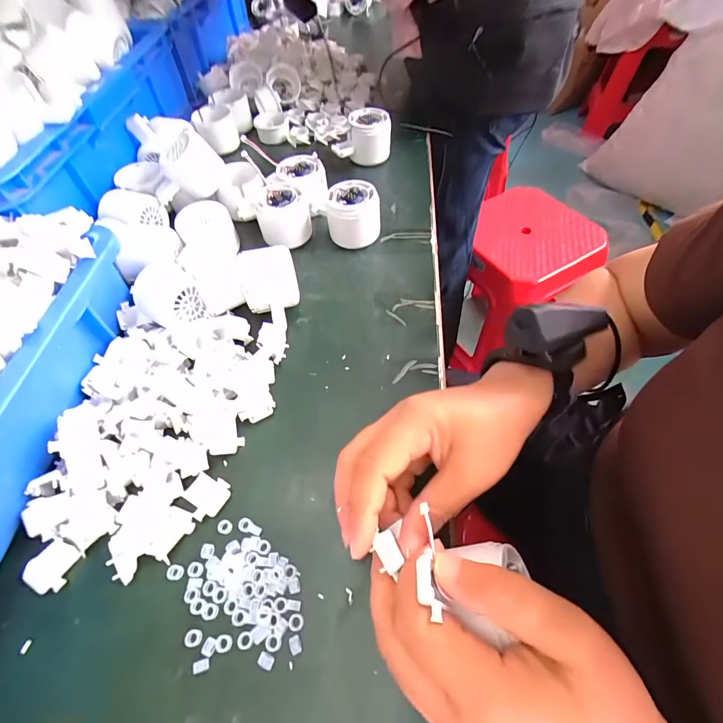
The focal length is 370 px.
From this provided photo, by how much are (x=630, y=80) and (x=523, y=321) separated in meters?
2.549

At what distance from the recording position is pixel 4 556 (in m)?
0.251

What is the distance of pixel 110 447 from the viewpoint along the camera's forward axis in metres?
0.286

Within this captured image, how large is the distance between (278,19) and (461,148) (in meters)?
0.537

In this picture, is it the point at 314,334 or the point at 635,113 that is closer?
the point at 314,334

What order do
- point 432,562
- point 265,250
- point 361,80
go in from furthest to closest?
point 361,80 → point 265,250 → point 432,562

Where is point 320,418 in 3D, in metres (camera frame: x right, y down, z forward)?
(-0.035, 0.048, 0.315)

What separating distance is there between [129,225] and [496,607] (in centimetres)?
46.0

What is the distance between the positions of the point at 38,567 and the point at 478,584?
288 millimetres

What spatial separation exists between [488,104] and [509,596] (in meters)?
0.679

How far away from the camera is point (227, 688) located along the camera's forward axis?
0.717ft

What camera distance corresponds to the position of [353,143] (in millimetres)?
497

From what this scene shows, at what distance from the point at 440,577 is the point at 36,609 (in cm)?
26.6

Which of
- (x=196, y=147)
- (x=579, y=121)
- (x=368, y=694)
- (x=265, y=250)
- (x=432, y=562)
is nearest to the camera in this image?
(x=432, y=562)

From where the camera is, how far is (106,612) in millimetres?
244

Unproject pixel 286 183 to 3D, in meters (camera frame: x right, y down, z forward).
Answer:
(-0.085, -0.202, 0.422)

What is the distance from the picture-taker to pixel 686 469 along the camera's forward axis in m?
0.217

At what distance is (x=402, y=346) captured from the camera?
13.67 inches

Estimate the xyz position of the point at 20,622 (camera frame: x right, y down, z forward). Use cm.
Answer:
(-21.9, 16.8, 24.0)

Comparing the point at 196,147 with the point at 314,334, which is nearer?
the point at 314,334

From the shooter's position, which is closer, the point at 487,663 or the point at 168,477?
the point at 487,663

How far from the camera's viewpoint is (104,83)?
42.0 centimetres

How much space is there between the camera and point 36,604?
0.246 metres
